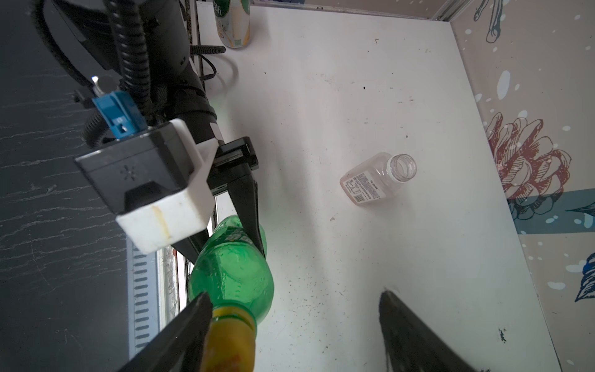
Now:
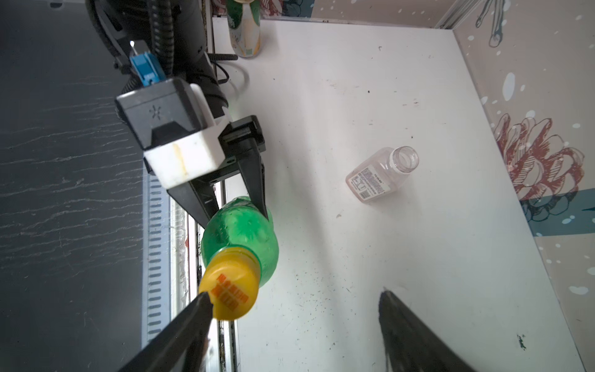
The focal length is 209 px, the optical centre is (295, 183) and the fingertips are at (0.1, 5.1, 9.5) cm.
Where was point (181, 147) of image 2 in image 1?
[162, 209]
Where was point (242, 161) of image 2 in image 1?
[234, 189]
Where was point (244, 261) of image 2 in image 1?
[239, 330]
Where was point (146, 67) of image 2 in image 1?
[114, 110]
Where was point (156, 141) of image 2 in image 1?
[131, 204]
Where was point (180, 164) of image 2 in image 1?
[162, 227]
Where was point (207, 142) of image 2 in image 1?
[194, 201]
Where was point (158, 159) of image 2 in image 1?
[134, 224]
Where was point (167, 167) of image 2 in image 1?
[145, 232]
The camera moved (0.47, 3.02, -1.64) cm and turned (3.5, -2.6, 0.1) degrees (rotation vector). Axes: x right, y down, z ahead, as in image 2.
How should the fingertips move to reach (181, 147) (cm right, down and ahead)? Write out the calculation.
In image 1: (162, 209)
Lens distortion: small
Without the rotation = (162, 209) rotated by (-3.5, 2.6, -0.1) degrees = (174, 221)
Shift in y = 221 - 147 = 74 px
Pixels from centre = 221 - 183 = 38 px
Depth = (focal length * move down - pixels from centre * move ahead) / shift = (209 * 3.02 - 38 * (-1.64)) / 74 = (631.18 - (-62.32)) / 74 = 693.5 / 74 = 9.4 cm
Right of the camera = (x - centre x) * depth / focal length = (181 - 295) * 9.4 / 209 = -5.1 cm
Down from the camera = (y - centre y) * depth / focal length = (147 - 183) * 9.4 / 209 = -1.6 cm
Offset = (right, down, depth) - fingertips = (-5.1, -1.6, 9.4) - (0.1, 5.1, 9.5) = (-5.2, -6.7, -0.1) cm
Between the fingers? no
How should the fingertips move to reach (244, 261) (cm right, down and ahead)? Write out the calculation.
In image 1: (239, 330)
Lens distortion: small
Without the rotation = (239, 330) rotated by (-3.5, 2.6, -0.1) degrees = (247, 348)
Shift in y = 348 - 261 = 87 px
Pixels from centre = 348 - 183 = 165 px
Depth = (focal length * move down - pixels from centre * move ahead) / shift = (209 * 3.02 - 165 * (-1.64)) / 87 = (631.18 - (-270.6)) / 87 = 901.78 / 87 = 10.4 cm
Right of the camera ≈ -2.6 cm
Down from the camera ≈ 3.6 cm
Offset = (right, down, depth) - fingertips = (-2.6, 3.6, 10.4) - (0.1, 5.1, 9.5) = (-2.7, -1.5, 0.9) cm
Between the fingers? maybe
